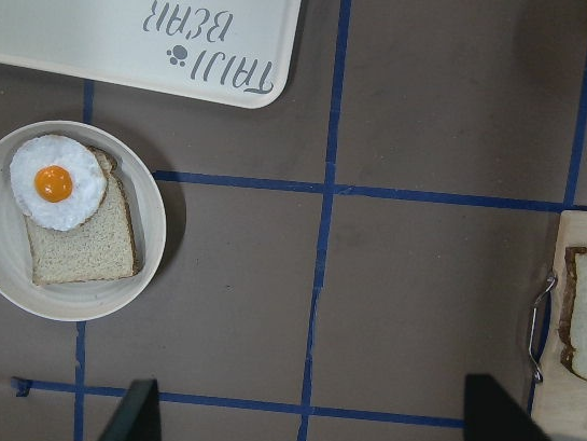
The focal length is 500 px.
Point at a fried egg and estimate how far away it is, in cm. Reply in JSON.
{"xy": [57, 175], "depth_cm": 47.4}
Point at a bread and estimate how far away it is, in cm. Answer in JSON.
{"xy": [586, 325], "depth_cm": 48.6}
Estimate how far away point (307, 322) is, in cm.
51.9
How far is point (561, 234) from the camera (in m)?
0.490
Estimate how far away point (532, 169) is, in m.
0.490
